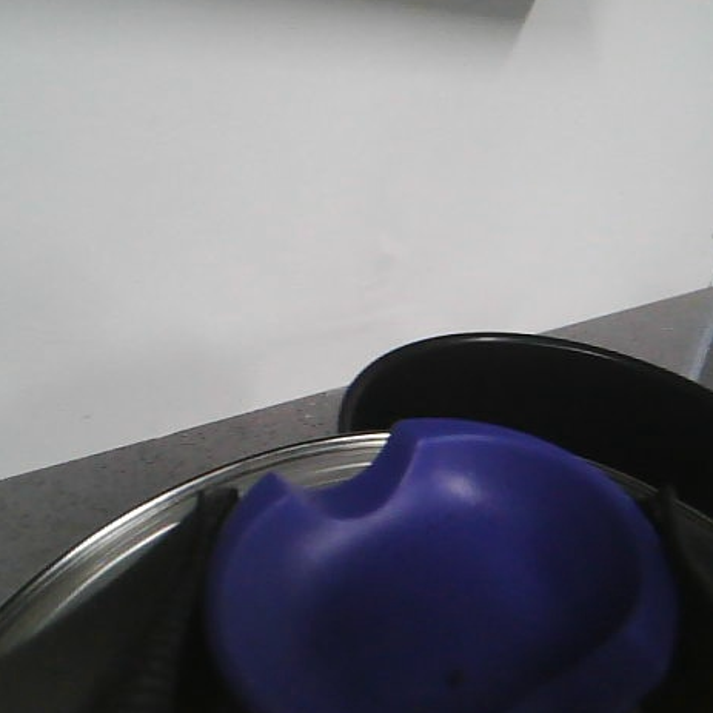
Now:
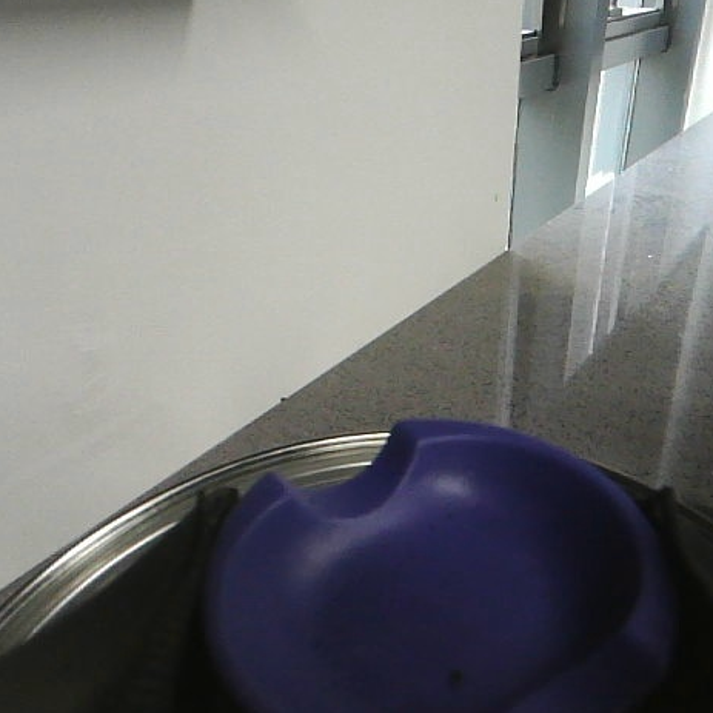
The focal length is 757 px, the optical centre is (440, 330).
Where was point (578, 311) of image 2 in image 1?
out of view
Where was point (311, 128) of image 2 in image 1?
[579, 133]
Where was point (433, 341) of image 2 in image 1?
[627, 337]
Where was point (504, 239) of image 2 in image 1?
[712, 278]
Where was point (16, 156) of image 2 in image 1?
[389, 102]
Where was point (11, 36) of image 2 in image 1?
[412, 20]
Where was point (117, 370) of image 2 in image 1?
[398, 275]
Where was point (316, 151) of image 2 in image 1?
[577, 152]
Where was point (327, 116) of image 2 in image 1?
[594, 126]
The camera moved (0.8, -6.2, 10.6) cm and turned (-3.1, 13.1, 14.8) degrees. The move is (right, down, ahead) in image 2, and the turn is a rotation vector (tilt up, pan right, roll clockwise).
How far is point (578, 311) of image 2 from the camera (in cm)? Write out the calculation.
Same point in image 1: out of view, so can't triangulate
Depth by eye ≈ 64.0 cm
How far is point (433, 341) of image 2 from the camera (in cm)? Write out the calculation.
Same point in image 1: (627, 337)
Lens distortion: small
Without the rotation = (627, 337) rotated by (3.1, -13.1, -14.8) degrees = (443, 272)
Disparity in y = 272 - 341 = -69 px
Pixels from centre = 272 - 330 = -58 px
Depth = (focal length * move down - pixels from centre * move ahead) / disparity = (757 * (-6.2) - (-58) * 10.6) / (-69) = (-4693.4 - (-614.8)) / (-69) = -4078.6 / (-69) = 59.1 cm
